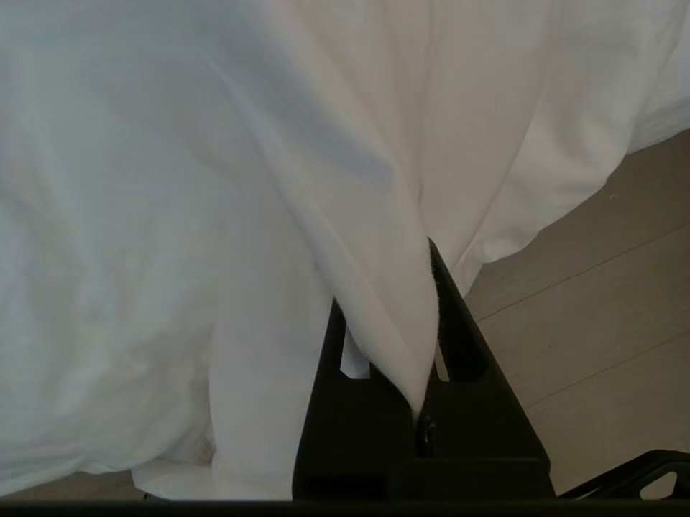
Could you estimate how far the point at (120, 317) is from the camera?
~24.5 centimetres.

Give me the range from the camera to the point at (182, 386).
~27.0 centimetres.

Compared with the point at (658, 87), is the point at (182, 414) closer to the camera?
No.

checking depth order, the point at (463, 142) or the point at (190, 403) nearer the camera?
The point at (463, 142).

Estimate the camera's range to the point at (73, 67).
~21.5 centimetres.

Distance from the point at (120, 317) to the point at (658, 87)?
~30.5 centimetres.

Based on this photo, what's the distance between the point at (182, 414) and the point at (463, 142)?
~22.7 centimetres.

